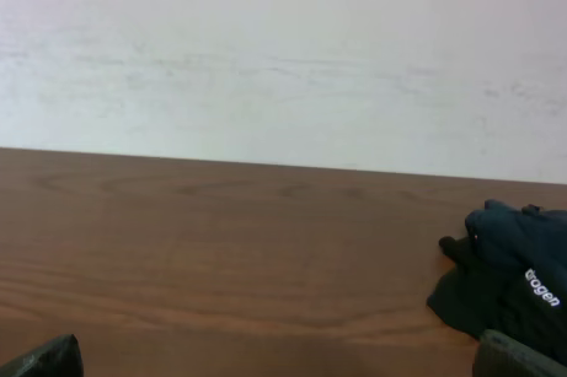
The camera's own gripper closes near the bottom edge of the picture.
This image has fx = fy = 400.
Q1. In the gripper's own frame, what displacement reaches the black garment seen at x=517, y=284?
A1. right by 203 millimetres / down by 117 millimetres / forward by 211 millimetres

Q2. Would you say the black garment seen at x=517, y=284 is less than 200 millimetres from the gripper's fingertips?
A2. no

